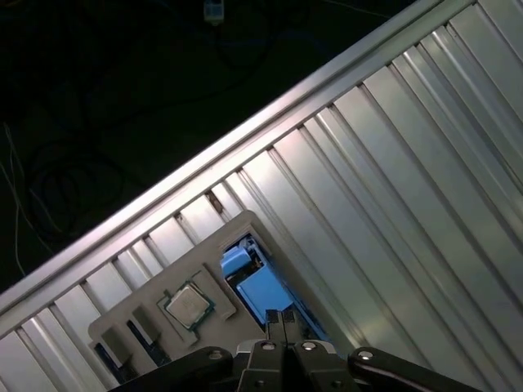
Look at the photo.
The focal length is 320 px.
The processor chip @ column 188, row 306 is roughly 4 cm across.
